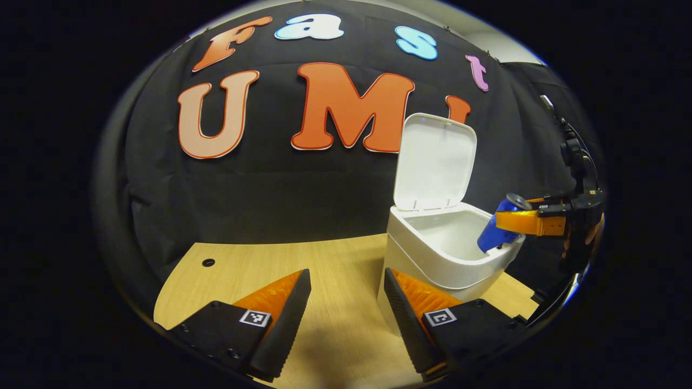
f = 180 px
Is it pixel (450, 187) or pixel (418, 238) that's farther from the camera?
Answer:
pixel (450, 187)
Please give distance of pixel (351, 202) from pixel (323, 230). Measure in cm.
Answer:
15.5 cm
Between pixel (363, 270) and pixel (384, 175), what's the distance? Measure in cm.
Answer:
36.4 cm
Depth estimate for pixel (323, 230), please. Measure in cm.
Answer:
61.3 cm
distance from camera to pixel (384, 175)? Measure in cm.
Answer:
57.6 cm
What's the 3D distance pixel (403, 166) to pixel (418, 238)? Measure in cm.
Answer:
14.6 cm
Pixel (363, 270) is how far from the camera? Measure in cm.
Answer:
50.4 cm
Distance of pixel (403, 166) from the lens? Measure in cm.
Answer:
28.4 cm
